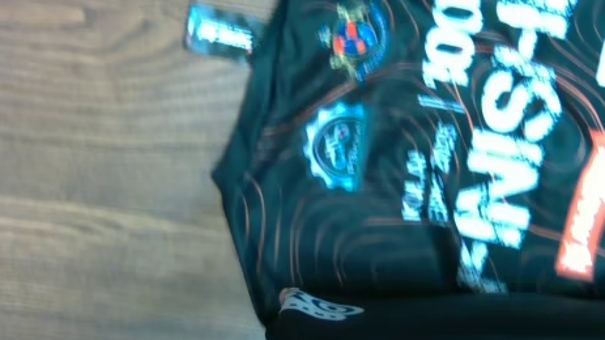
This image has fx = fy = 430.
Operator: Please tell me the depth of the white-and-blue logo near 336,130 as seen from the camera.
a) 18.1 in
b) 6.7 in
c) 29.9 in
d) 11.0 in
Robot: d
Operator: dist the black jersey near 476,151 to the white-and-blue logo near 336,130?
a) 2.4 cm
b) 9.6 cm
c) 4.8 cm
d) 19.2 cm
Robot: b
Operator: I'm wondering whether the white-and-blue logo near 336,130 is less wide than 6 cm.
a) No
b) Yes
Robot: b
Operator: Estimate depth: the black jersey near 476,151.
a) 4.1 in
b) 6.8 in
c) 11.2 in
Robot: c
